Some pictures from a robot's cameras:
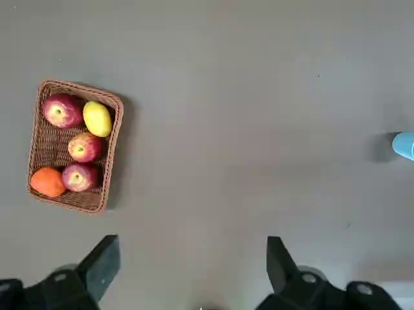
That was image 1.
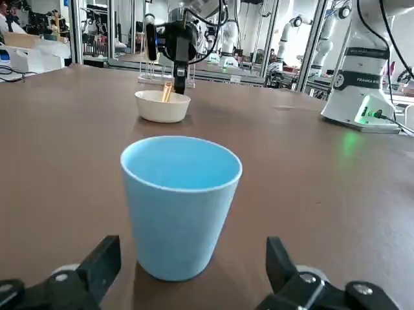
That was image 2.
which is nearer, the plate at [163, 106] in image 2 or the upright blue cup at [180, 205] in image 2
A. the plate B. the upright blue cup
B
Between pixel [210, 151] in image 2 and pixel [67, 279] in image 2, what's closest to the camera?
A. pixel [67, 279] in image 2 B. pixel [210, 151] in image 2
A
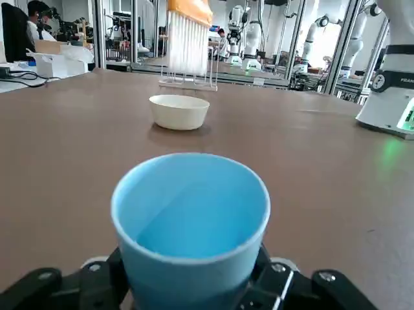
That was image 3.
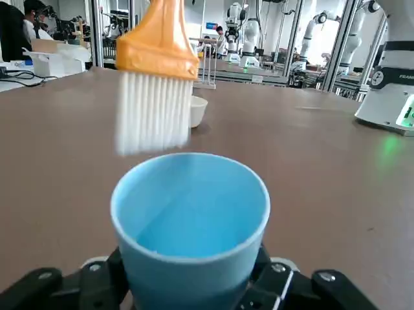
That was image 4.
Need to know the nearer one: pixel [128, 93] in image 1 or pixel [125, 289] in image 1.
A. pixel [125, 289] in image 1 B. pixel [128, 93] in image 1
B
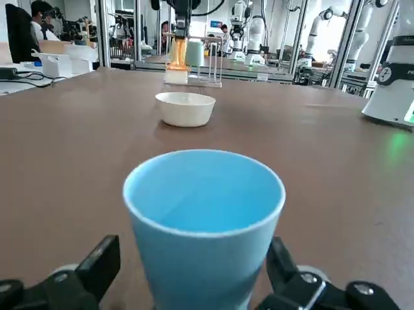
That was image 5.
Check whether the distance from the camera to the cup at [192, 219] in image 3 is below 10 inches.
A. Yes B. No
A
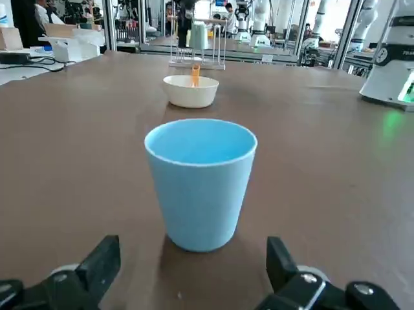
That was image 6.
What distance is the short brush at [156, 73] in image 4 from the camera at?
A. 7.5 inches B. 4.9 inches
B
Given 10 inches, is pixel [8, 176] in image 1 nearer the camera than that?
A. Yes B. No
B
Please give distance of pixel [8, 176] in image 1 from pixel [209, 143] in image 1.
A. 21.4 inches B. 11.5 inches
A
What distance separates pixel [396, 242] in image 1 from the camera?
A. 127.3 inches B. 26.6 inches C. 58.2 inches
B
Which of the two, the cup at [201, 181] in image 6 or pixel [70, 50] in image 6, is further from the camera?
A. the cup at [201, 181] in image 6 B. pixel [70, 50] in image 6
B
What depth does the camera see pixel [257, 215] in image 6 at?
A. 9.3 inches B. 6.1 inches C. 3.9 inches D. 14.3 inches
A
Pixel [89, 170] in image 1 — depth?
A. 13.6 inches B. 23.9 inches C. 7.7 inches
B
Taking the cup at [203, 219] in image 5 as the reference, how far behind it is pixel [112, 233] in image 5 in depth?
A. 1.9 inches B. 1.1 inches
A
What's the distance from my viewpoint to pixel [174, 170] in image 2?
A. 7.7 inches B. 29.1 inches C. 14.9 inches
A
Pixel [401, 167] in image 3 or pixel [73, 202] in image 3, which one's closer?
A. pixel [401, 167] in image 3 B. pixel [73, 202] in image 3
B
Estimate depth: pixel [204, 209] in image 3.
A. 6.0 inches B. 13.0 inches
A
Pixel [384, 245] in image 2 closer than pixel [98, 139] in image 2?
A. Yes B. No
A
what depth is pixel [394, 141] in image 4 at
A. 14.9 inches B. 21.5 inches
B
